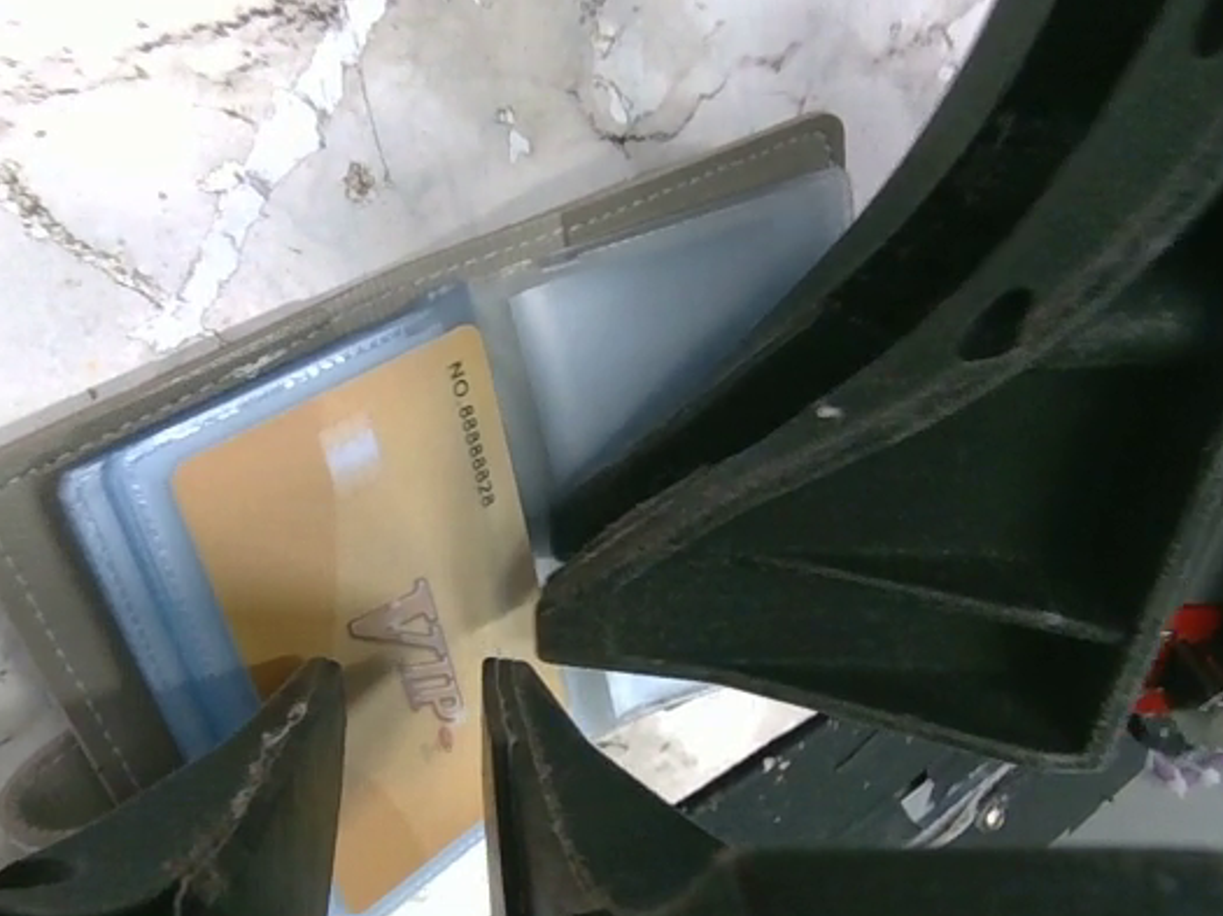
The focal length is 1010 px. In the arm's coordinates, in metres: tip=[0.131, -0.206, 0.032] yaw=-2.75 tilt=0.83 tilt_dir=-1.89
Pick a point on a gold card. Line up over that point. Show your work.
Gold card: pixel (350, 504)
Going straight down, the gripper lands at: (378, 658)
Gap right in the picture ≈ -0.005 m
Gap up in the picture ≈ 0.026 m
Picture right, in the arm's axes = (cos(yaw), sin(yaw)) = (cos(-2.75), sin(-2.75)) = (-0.924, -0.382)
Picture up, in the arm's axes = (-sin(yaw), cos(yaw)) = (0.382, -0.924)
Move = gap right · picture right + gap up · picture up = -0.005 · (-0.924, -0.382) + 0.026 · (0.382, -0.924) = (0.015, -0.022) m
Target = tip + move = (0.131, -0.206) + (0.015, -0.022) = (0.146, -0.228) m
Length of the move = √(0.015² + (-0.022)²) = 0.027 m
Already lined up (within 0.02 m)? 0.027 ≥ 0.02, so no
